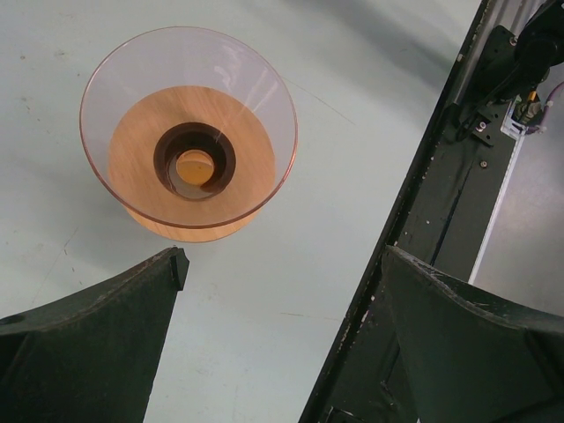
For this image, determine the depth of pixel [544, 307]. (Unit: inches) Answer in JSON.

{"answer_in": 19.3}

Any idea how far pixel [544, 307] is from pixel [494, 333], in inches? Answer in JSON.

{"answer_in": 21.5}

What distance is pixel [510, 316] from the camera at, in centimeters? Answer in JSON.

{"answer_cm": 7.6}

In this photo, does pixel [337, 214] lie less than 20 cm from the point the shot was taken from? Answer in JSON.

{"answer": false}

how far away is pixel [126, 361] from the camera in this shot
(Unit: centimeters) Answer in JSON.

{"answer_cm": 10.0}

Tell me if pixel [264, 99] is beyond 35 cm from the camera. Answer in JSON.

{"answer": false}

